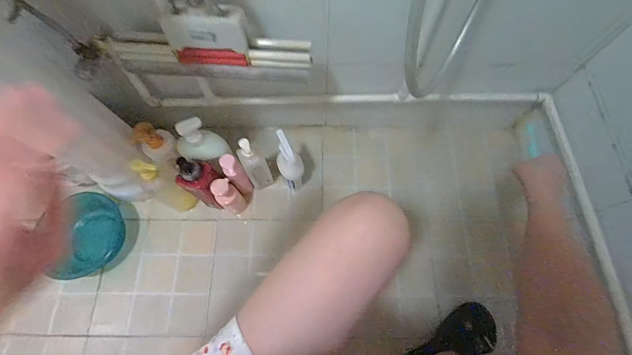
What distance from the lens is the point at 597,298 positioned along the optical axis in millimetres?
647

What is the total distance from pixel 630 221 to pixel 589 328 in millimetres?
244

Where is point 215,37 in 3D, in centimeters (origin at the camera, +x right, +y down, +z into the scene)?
(-17.5, -24.5, 54.4)

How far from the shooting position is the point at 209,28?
531 millimetres

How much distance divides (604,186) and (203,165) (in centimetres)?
94.9

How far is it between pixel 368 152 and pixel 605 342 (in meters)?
0.693

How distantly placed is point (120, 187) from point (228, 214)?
303mm

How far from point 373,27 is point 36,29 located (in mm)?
594

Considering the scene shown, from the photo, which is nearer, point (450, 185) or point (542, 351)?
point (542, 351)

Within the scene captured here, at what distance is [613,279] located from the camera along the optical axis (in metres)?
0.636

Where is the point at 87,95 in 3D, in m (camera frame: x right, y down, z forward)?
(-0.478, -0.172, 0.652)

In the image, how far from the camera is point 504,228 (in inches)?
32.48

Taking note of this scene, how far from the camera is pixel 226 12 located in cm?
52.3

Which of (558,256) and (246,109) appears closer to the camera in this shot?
(558,256)

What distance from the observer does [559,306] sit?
27.22 inches

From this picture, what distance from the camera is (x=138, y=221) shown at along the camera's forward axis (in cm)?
87.8

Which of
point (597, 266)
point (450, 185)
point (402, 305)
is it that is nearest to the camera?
point (597, 266)

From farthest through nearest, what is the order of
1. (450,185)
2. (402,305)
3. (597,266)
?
(450,185) > (402,305) > (597,266)

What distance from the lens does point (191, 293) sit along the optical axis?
2.682 ft

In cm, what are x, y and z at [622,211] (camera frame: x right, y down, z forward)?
(67.2, 7.5, 68.2)

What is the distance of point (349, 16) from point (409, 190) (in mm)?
524

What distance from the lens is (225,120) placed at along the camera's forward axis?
3.160ft

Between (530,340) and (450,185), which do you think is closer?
(530,340)
